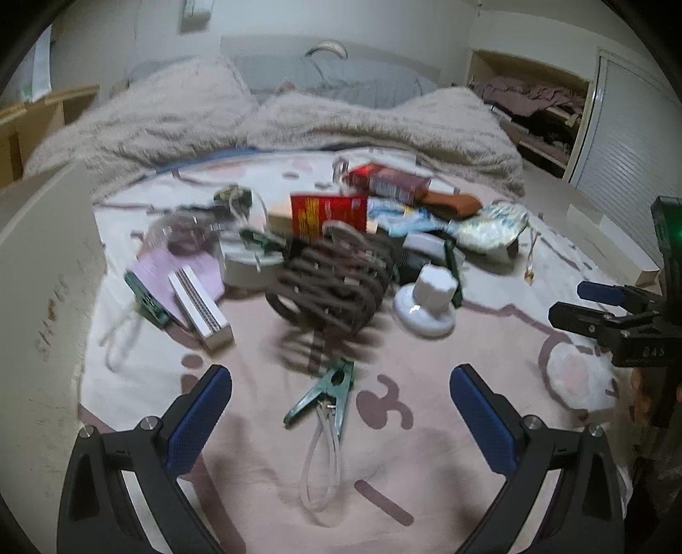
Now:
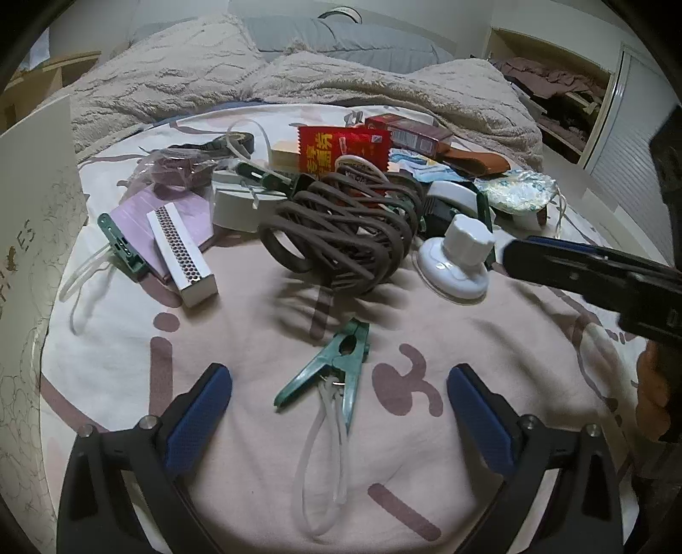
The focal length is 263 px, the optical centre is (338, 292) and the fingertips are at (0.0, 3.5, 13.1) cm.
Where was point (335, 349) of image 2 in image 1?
[328, 380]
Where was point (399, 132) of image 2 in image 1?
[380, 182]
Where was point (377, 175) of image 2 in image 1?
[357, 238]
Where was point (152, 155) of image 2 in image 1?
[166, 219]
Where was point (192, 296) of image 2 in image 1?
[213, 341]
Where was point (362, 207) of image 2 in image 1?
[343, 271]
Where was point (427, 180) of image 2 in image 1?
[402, 233]
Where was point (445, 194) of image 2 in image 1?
[417, 245]
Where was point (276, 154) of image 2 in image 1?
[273, 218]
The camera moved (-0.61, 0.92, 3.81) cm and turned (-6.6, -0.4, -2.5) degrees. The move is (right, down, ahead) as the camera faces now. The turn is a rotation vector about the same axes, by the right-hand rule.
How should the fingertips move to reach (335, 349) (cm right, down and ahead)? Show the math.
Same point in image 1: (328, 380)
Lens distortion: small
With the camera's turn undone = (328, 380) rotated by (6.6, 0.4, 2.5) degrees = (327, 347)
Disparity in x = 327 - 335 = -8 px, too small to triangulate
Depth by eye ≈ 10.6 cm
Right of the camera = (x - centre x) · depth / focal length = (335 - 338) · 10.6 / 263 = -0.1 cm
Down from the camera = (y - centre y) · depth / focal length = (349 - 292) · 10.6 / 263 = 2.3 cm
Offset = (right, down, depth) - fingertips = (-0.1, 2.3, 10.6) - (0.0, 3.5, 13.1) = (-0.1, -1.2, -2.5) cm
Between the fingers? maybe
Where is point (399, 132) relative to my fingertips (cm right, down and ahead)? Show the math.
Same point in image 1: (380, 182)
Lens distortion: too large to triangulate
Depth by eye ≈ 23.2 cm
Right of the camera ≈ 6.4 cm
Down from the camera ≈ -16.7 cm
Offset = (right, down, depth) - fingertips = (6.4, -16.7, 23.2) - (0.0, 3.5, 13.1) = (6.4, -20.2, 10.1) cm
Between the fingers? no
